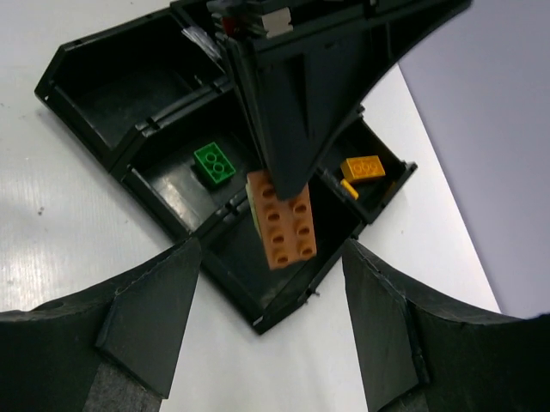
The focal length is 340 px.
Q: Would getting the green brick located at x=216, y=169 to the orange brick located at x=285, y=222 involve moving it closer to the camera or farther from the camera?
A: closer
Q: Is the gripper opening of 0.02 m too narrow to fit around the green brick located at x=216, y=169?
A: yes
